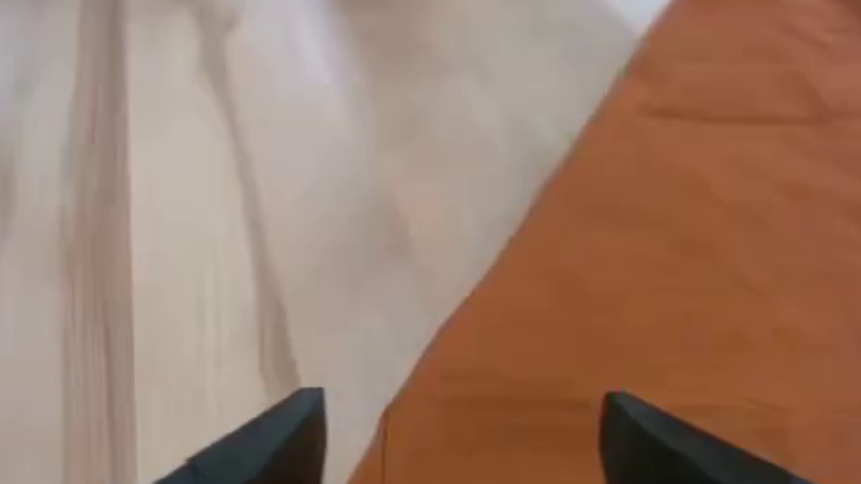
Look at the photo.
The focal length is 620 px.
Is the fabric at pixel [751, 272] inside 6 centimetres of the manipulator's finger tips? no
